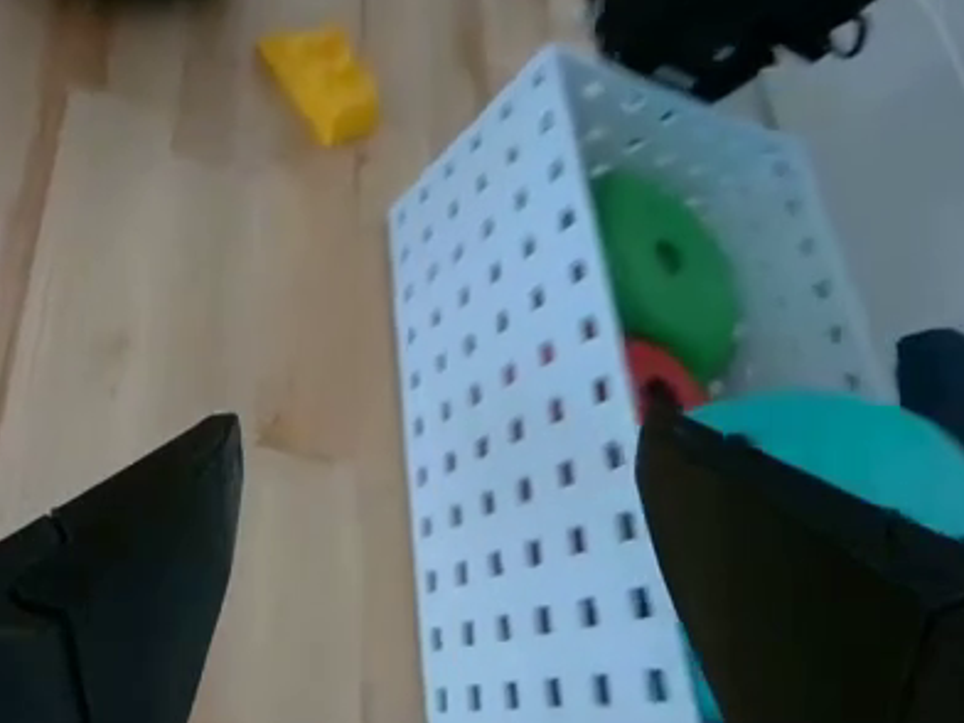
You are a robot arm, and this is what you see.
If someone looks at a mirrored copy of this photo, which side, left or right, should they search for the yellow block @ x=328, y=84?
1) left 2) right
2

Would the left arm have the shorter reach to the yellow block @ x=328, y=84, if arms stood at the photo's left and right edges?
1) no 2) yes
2

